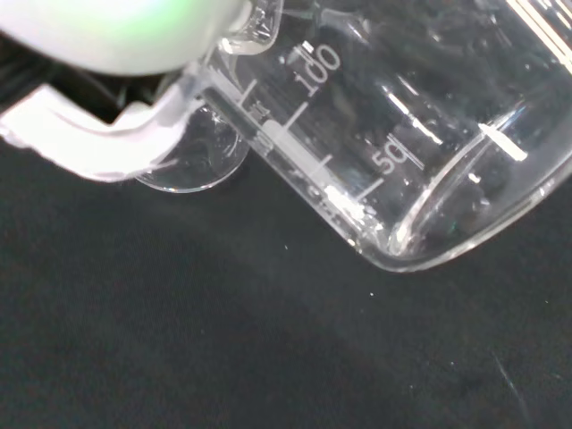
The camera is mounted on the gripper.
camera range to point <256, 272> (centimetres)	23.2
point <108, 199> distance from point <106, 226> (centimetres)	1.2
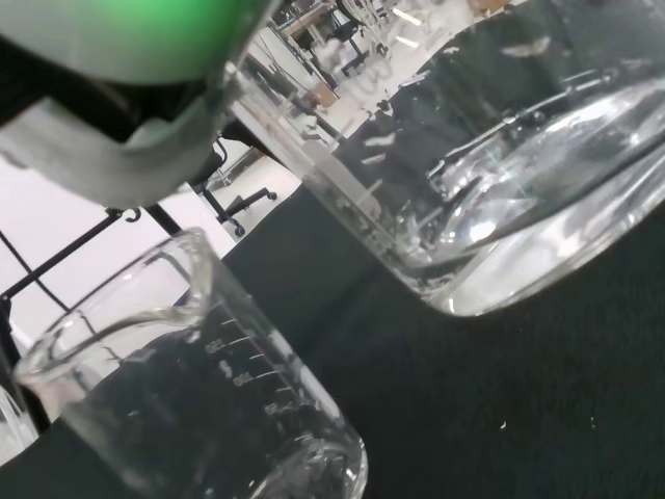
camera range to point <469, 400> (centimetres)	21.6
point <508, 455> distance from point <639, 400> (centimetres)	3.9
